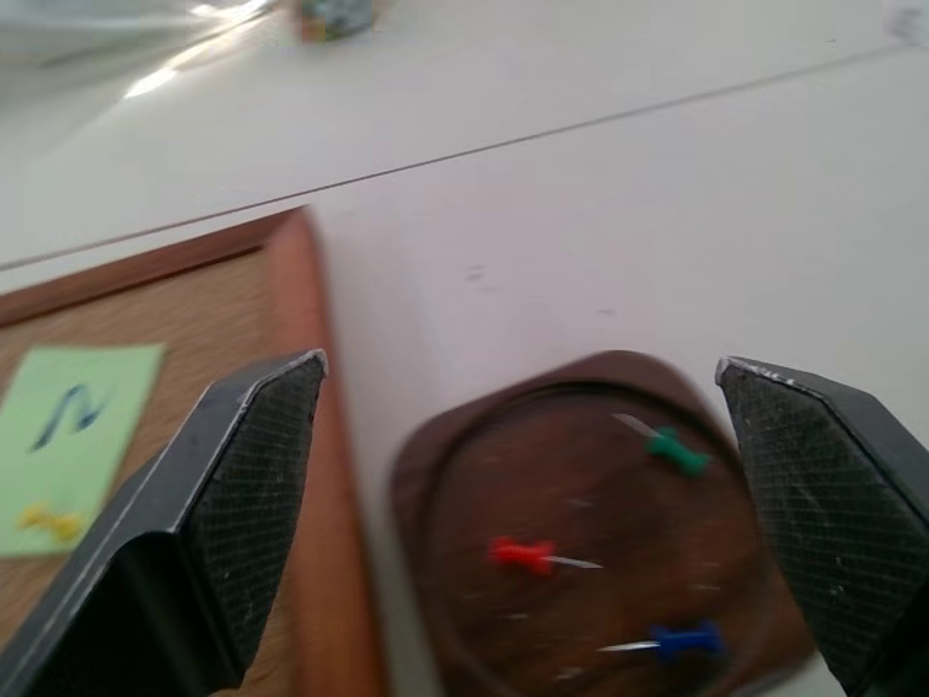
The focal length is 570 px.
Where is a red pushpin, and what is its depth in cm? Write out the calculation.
Pixel: (537, 558)
Edges: (489, 552), (591, 562)
Span in pixels = √((591 − 489)² + (562 − 552)²) = 102 px
Physical span ≈ 2.5 cm
Distance from the camera = focal length × physical span / span in pixels = 570 × 2.5 / 102 = 14.0 cm
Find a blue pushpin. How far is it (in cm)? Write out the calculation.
Pixel: (669, 642)
Edges: (600, 649), (720, 638)
Span in pixels = √((720 − 600)² + (649 − 638)²) = 121 px
Physical span ≈ 2.6 cm
Distance from the camera = focal length × physical span / span in pixels = 570 × 2.6 / 121 = 12.2 cm
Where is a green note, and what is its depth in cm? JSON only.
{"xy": [73, 407], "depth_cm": 19.3}
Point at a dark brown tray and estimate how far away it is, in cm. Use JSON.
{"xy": [530, 463], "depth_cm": 15.3}
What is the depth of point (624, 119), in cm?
26.5
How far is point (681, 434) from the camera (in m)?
0.153
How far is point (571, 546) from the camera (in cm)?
13.9
